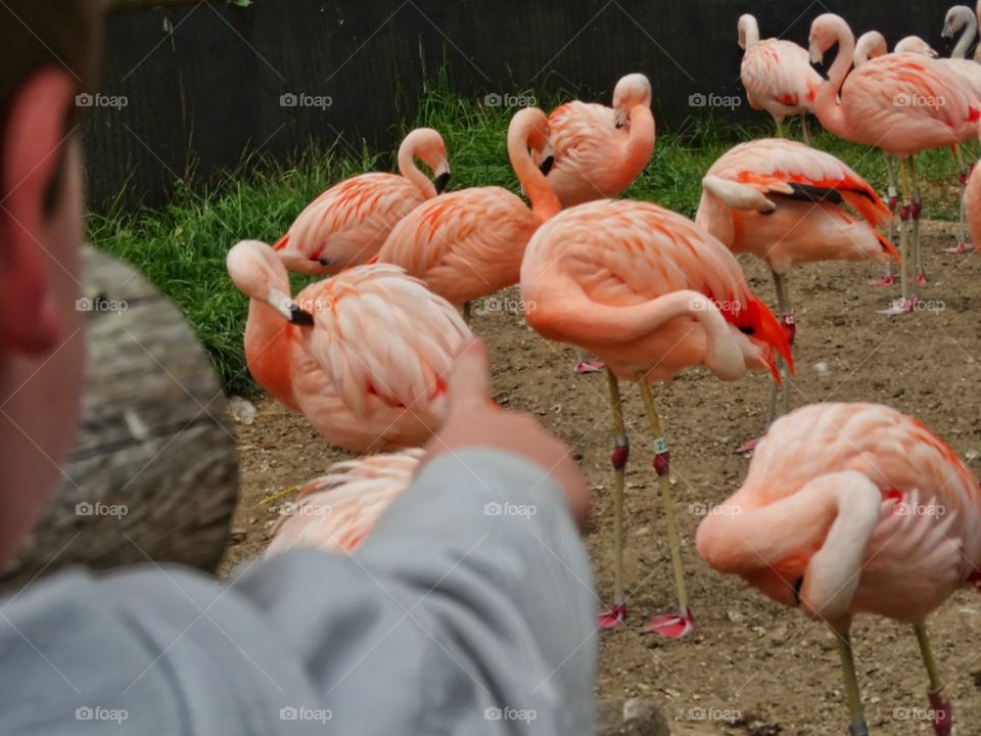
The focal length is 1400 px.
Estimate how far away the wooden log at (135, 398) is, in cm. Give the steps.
Opposite edges: (96, 247), (7, 593)
True span ≈ 27.6 cm
Span in pixels = sqrt((96 - 7)^2 + (593 - 247)^2) = 357 px
Depth = focal length * true span / span in pixels = 1400 * 27.6 / 357 = 108.2 cm
